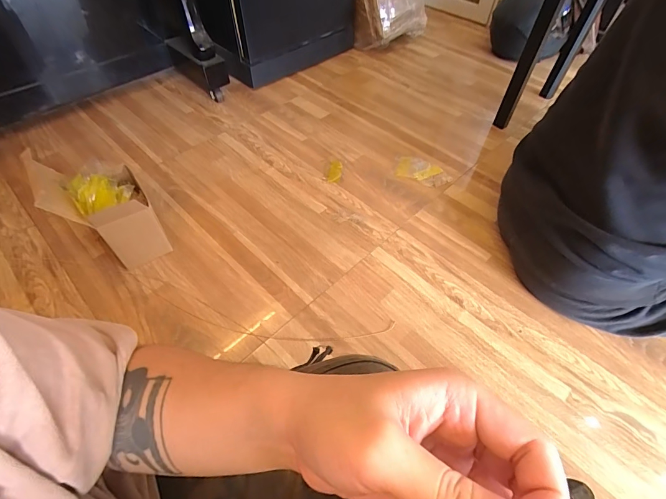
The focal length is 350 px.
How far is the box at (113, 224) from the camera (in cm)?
69.7
